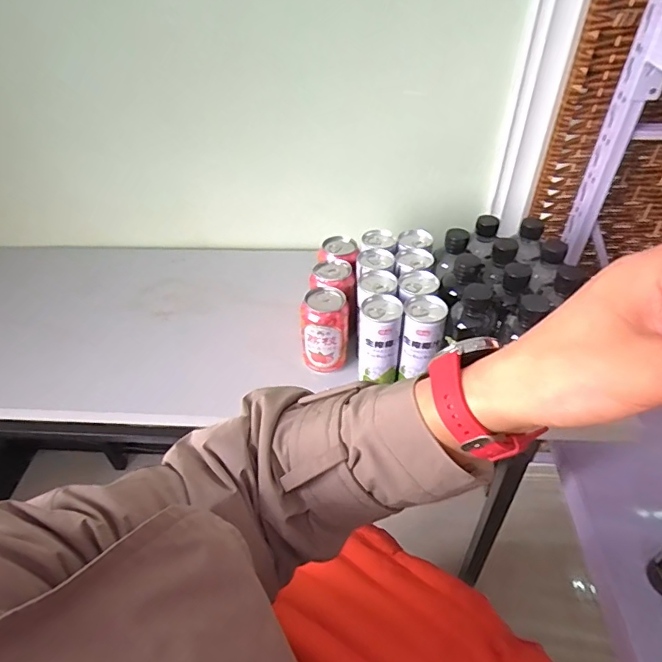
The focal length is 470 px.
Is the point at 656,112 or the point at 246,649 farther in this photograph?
the point at 656,112

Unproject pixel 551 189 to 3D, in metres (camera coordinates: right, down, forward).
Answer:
(0.385, -0.247, 0.823)

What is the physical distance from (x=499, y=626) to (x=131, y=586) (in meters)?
0.587

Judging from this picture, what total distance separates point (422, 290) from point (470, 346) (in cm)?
36.7

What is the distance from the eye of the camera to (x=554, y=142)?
769 millimetres

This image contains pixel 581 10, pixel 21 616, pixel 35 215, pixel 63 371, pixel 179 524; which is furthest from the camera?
pixel 63 371

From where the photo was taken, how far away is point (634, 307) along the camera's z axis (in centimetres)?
19.7

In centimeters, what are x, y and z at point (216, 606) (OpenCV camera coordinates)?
(-5.0, 12.1, 20.7)

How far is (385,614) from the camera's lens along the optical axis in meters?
0.584

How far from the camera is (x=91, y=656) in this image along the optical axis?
0.168 m

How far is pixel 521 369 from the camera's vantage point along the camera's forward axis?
0.215m

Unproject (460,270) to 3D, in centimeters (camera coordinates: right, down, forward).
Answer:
(16.2, -7.7, 59.1)

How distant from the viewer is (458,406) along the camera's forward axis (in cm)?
23.4

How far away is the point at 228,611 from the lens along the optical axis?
20.9 cm

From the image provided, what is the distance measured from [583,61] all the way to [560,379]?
0.686 m

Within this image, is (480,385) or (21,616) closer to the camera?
(21,616)

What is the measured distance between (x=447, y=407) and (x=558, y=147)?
709 millimetres

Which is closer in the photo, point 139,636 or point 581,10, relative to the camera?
point 139,636

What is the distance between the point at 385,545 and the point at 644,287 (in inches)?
23.18

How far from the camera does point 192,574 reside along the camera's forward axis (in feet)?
0.689

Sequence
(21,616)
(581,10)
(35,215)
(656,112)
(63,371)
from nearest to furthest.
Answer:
(21,616) → (581,10) → (656,112) → (35,215) → (63,371)

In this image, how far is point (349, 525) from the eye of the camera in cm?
31.9

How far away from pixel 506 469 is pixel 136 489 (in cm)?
62.8
